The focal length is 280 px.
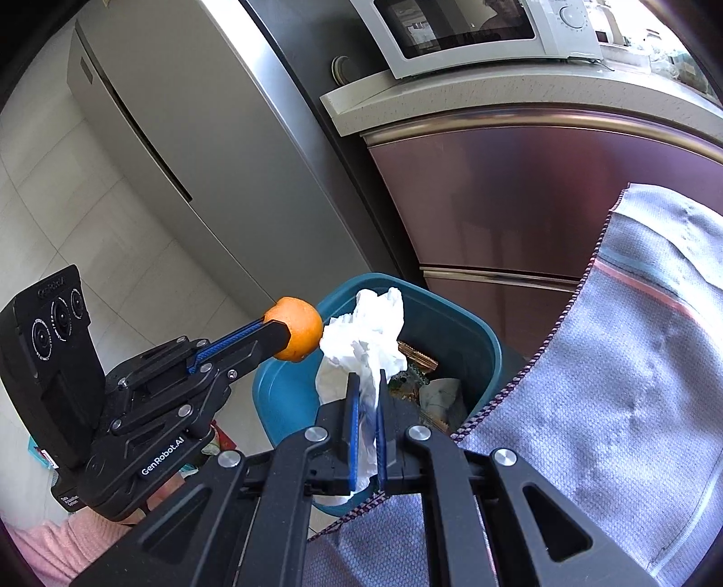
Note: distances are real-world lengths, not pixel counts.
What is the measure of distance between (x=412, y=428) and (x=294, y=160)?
44.2 cm

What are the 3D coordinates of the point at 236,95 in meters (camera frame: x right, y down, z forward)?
(-0.204, -0.350, 0.309)

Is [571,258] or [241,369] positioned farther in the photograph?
[571,258]

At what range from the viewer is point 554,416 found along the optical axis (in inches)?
3.68

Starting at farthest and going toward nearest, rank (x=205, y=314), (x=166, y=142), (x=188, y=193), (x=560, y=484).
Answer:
(x=205, y=314)
(x=188, y=193)
(x=166, y=142)
(x=560, y=484)

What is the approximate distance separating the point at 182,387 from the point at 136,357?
8.6cm

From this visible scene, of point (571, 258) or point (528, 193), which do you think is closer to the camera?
point (528, 193)

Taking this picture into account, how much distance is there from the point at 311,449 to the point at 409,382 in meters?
0.26

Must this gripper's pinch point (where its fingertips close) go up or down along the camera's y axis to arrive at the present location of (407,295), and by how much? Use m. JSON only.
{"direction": "up", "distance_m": 0.053}

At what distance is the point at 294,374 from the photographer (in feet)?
0.96

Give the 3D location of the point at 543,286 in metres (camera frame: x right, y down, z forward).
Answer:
(0.353, -0.052, 0.460)

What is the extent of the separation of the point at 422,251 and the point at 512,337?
324 millimetres

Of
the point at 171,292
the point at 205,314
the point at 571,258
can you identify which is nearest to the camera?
the point at 571,258

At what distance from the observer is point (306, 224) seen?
52.7 centimetres

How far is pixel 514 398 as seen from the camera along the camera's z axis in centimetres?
11.0

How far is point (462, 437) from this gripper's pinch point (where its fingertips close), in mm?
51

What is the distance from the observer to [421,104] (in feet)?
1.01

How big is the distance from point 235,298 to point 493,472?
1328mm

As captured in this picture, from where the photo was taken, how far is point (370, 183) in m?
0.51

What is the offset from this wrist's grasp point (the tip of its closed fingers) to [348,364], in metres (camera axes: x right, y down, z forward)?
(-0.008, -0.012, 0.000)

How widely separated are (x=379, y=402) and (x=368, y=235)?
47.7 cm

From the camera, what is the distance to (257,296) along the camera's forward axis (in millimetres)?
1041

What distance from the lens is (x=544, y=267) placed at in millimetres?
437

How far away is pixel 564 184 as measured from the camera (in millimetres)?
292

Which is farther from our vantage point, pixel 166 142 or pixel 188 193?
pixel 188 193

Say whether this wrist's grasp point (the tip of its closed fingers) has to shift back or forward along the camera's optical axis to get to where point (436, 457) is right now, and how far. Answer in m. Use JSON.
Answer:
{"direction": "back", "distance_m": 0.060}

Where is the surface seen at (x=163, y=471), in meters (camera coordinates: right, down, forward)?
(-0.077, 0.061, 0.073)
